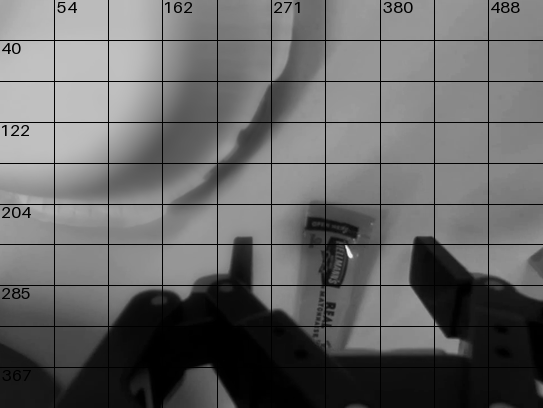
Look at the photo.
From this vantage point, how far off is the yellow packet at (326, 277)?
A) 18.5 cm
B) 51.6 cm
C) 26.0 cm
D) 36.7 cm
A
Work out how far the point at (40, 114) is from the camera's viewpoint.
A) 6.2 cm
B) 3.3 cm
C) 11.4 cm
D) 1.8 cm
C
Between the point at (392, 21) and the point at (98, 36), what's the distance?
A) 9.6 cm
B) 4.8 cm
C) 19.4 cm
A
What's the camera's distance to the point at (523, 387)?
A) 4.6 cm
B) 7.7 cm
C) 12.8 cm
B
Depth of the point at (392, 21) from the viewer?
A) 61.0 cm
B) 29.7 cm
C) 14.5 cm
C
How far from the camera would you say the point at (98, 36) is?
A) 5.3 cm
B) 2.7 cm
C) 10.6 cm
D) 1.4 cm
C
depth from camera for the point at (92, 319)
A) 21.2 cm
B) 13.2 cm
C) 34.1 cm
A
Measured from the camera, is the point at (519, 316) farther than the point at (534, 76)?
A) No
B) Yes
A
